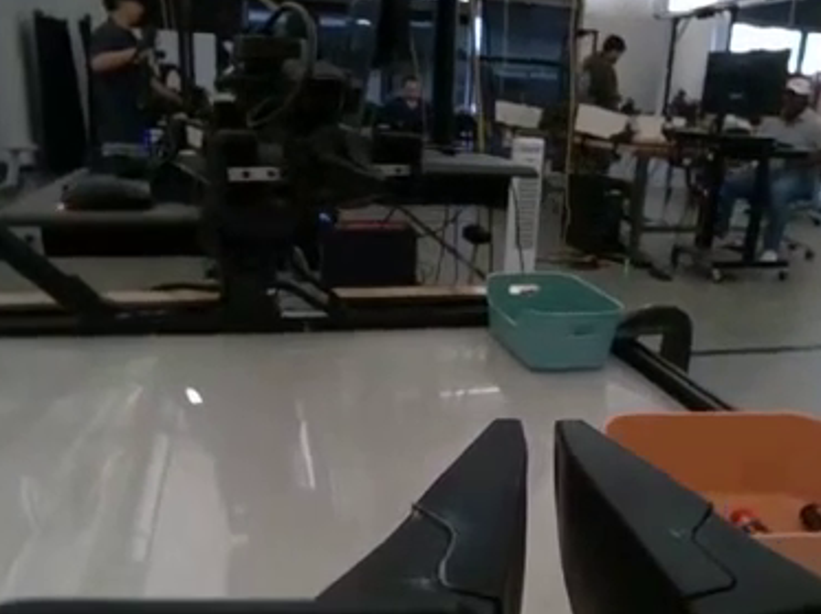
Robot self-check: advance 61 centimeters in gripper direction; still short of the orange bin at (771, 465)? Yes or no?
No
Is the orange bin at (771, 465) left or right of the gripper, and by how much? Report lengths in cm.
Just about 18.4 centimeters right.
